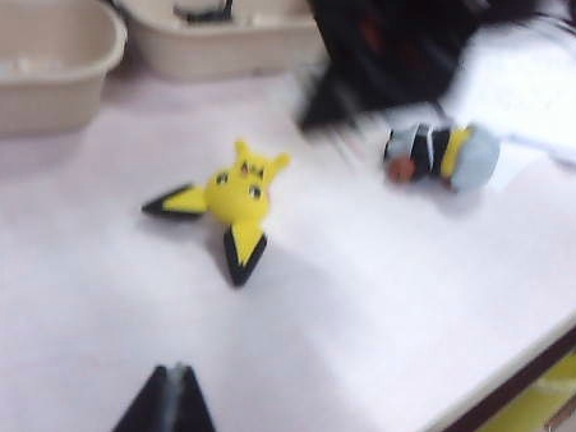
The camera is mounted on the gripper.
1. Would moving the gripper 20 centimetres in its pointing direction leave it still before the black doll seen at [203, 10]? (yes/no)
yes
